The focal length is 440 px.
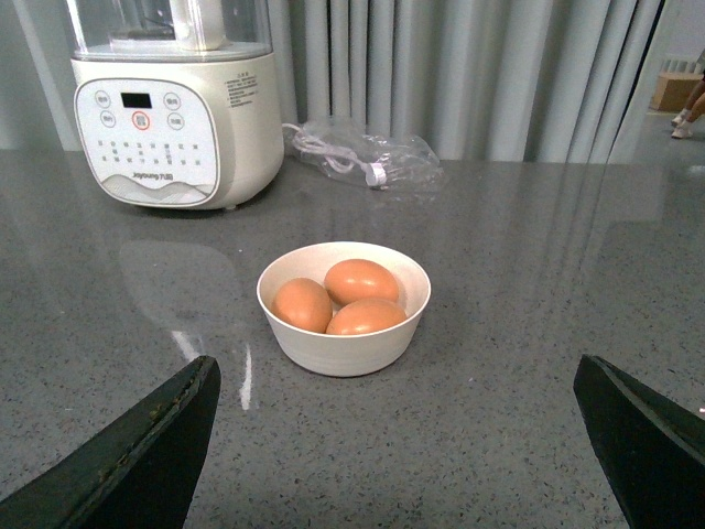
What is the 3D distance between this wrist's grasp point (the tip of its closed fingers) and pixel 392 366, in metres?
0.20

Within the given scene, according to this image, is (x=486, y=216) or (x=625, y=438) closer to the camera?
(x=625, y=438)

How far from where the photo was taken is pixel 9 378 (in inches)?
11.24

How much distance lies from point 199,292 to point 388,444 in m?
0.21

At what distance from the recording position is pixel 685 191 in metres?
0.60

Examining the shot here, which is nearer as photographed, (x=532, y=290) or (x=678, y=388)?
(x=678, y=388)

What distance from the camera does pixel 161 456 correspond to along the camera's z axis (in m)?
0.07

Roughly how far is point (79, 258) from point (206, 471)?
300 mm

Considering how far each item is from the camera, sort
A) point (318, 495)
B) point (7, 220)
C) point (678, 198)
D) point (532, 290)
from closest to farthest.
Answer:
1. point (318, 495)
2. point (532, 290)
3. point (7, 220)
4. point (678, 198)

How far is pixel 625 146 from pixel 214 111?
0.63 m

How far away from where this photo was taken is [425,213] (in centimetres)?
52.7

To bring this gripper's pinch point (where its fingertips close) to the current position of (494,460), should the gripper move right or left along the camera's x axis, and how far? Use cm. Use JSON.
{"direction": "right", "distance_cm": 6.8}

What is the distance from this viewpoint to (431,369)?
0.29 m

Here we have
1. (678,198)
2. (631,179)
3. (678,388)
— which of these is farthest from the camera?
(631,179)

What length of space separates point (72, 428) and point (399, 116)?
595 mm

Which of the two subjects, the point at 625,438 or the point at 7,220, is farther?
the point at 7,220

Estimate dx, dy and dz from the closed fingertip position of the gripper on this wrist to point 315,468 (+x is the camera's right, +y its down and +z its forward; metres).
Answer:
(-0.028, 0.083, 0.130)

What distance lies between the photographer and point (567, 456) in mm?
237

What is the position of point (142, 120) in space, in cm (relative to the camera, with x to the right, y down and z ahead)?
(-21.1, -14.9, 43.6)

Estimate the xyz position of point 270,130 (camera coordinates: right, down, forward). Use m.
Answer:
(-0.099, -0.166, 0.523)

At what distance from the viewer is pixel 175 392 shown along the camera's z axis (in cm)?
8.2

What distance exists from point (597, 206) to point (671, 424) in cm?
55.1

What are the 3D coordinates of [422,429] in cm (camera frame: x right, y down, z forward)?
(4.0, 9.2, 25.3)

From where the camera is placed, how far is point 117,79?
1.373 feet

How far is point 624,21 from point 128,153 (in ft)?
2.15

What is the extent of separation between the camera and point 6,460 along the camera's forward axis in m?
0.23

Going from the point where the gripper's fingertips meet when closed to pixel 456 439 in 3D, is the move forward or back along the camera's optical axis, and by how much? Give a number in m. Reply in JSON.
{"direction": "forward", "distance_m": 0.147}
